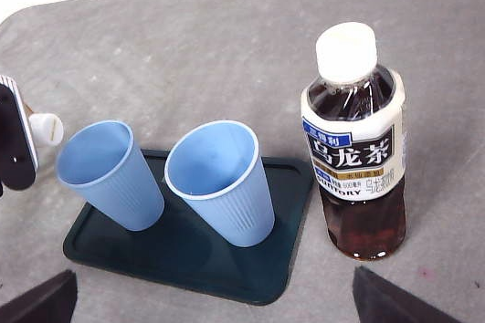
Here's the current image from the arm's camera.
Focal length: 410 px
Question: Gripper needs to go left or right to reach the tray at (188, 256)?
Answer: left

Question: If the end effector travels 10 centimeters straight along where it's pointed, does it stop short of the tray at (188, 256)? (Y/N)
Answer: Y

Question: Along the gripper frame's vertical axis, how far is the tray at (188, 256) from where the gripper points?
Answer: down by 15.2 centimeters

